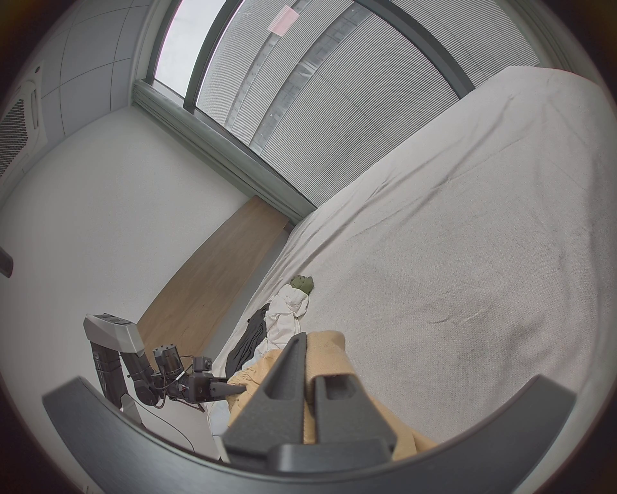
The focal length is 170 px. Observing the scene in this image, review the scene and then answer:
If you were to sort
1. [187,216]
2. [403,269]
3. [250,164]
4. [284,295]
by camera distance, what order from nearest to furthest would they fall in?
[403,269], [284,295], [187,216], [250,164]

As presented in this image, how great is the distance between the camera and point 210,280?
3.068ft

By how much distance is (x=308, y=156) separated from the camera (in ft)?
3.949

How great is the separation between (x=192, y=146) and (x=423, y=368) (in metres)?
1.909

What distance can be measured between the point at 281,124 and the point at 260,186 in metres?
0.516

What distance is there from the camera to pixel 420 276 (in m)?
0.240

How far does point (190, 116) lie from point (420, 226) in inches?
70.43

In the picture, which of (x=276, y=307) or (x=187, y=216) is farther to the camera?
(x=187, y=216)

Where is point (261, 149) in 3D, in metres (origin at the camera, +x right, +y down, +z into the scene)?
(-0.399, -0.842, 1.276)

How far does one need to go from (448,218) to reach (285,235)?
1.372 meters

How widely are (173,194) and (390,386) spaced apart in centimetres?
155.7

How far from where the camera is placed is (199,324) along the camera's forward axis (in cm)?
79.0

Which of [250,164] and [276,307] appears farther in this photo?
[250,164]

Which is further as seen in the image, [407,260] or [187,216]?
[187,216]

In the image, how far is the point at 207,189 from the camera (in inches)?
48.91

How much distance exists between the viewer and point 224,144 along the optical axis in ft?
3.679

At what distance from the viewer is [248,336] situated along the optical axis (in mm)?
562

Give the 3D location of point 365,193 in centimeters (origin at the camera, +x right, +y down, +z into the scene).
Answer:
(25.3, -23.7, 69.2)

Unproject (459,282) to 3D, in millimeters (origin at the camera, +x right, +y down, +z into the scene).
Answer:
(208, 48, 176)

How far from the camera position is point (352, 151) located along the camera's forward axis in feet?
3.488

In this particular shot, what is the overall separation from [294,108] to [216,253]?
1152 millimetres

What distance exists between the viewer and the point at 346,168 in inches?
45.71

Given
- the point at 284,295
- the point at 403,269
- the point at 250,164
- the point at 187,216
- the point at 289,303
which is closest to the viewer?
the point at 403,269
